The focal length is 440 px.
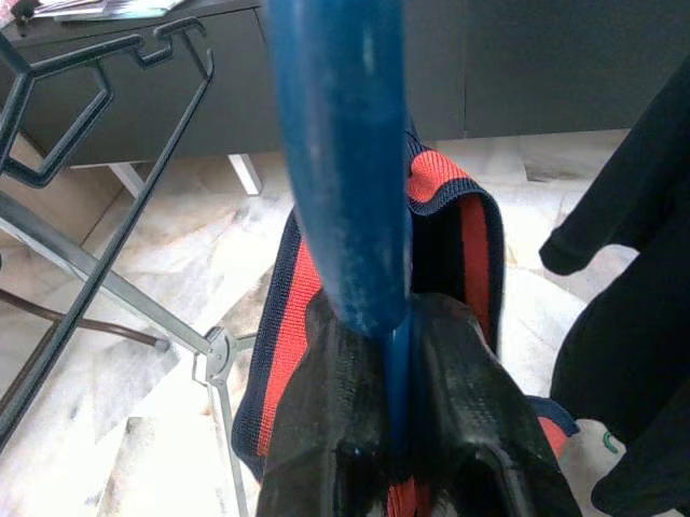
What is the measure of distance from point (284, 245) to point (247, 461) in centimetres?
5.4

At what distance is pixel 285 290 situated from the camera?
11.3 centimetres

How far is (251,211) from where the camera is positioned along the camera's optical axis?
1.297 meters

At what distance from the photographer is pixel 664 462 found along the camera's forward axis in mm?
416

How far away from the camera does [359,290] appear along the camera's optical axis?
0.208 feet

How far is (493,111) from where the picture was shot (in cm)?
89.5

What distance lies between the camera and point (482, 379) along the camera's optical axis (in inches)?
2.53

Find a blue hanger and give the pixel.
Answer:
(342, 163)

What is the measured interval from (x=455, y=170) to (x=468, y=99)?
2.862 ft

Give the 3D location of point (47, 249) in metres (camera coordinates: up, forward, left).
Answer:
(0.009, 0.396, 0.271)

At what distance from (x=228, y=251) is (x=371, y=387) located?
1.196m

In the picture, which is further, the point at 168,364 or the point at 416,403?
the point at 168,364

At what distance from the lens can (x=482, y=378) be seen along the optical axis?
0.210 ft

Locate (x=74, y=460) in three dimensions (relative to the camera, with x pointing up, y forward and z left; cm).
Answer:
(-41.7, 90.3, 56.2)

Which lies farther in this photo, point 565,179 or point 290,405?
point 565,179

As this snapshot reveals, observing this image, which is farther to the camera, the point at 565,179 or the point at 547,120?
the point at 565,179

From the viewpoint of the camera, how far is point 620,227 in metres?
0.355

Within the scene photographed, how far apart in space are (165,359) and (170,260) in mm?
329
